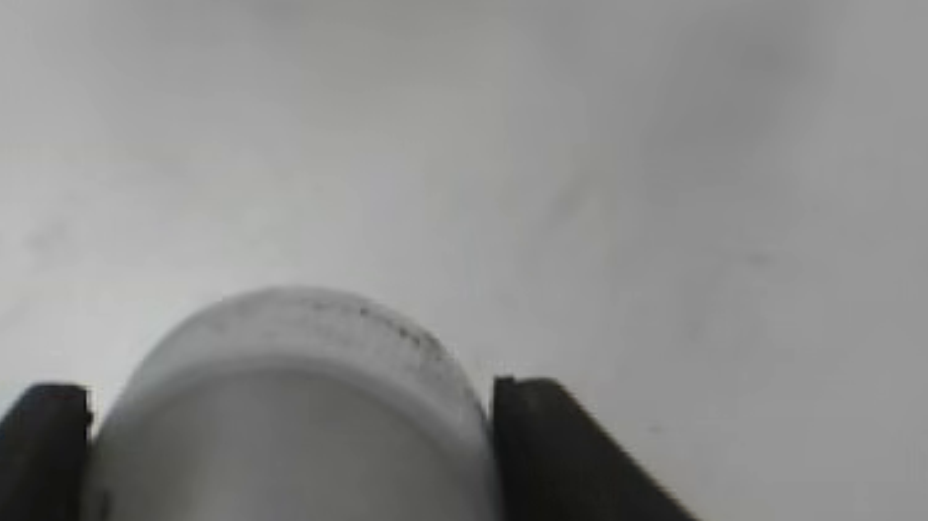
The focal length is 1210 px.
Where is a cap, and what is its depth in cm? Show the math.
Position in the image: (294, 509)
Endpoints: (85, 511), (497, 511)
Apparent size = 497 - 85 = 412 px
Real size ~ 3.7 cm
Distance from the camera = focal length * real size / apparent size = 1210 * 3.7 / 412 = 10.9 cm
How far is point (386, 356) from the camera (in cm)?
10.7
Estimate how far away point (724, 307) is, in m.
0.211
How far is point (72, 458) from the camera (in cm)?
10.5
